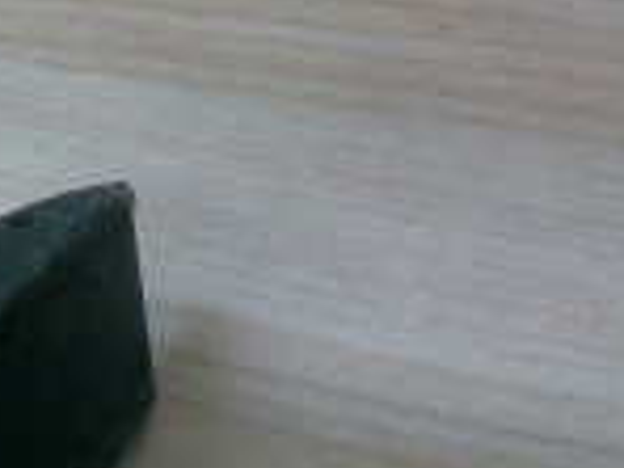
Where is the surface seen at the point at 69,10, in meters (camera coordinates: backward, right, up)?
(-0.127, -0.031, 0.030)

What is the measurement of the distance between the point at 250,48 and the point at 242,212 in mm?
23

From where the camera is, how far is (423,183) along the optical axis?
0.355ft

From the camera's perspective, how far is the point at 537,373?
0.320 ft

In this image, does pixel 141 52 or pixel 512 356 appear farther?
pixel 141 52

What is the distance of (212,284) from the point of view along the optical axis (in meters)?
0.108

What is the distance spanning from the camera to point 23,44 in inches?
4.97

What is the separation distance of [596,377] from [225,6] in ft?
0.221

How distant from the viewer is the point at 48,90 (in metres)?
0.122

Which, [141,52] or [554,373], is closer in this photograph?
[554,373]

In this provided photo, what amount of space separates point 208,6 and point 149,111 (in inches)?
0.66

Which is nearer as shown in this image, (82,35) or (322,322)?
(322,322)

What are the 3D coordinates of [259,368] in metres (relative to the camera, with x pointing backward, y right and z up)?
(-0.104, -0.005, -0.014)

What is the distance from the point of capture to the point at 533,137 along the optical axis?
0.354ft

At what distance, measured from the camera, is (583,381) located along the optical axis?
96 millimetres

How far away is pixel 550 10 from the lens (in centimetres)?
11.4

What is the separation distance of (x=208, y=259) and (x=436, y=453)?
1.35 inches

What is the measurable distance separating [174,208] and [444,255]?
0.032 m

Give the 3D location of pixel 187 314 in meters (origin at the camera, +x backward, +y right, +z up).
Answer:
(-0.107, -0.013, -0.009)

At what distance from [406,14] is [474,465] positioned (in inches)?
2.26

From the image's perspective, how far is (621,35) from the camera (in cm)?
11.1
